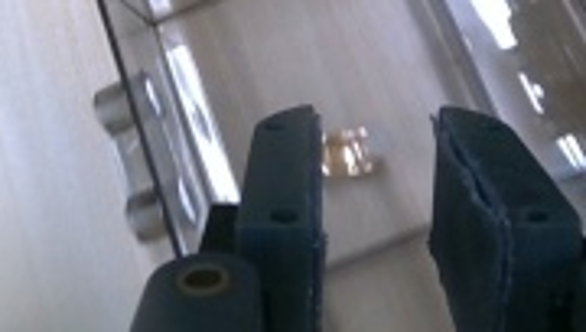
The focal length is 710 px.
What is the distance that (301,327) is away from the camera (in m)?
0.075

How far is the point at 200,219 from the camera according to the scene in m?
0.162

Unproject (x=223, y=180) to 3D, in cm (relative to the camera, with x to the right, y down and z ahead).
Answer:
(-1.6, 0.3, 16.2)

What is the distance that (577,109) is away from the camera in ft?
0.489

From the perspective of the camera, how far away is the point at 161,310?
6.6 centimetres

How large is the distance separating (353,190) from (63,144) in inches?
2.80

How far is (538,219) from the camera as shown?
74 mm

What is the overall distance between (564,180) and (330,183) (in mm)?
50

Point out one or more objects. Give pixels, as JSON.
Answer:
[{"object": "metal handle", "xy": [128, 161]}]

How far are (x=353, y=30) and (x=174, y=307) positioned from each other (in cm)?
10.8

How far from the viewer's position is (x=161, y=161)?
14.3cm

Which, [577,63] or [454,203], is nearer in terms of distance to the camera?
[454,203]

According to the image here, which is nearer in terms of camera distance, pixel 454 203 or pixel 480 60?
pixel 454 203

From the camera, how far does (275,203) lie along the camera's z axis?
7.8 cm

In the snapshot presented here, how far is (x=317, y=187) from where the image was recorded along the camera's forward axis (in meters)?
0.084

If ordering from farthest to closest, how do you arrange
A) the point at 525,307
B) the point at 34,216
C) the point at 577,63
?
the point at 34,216
the point at 577,63
the point at 525,307

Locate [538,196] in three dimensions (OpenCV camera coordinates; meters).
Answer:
(0.027, 0.003, 0.077)
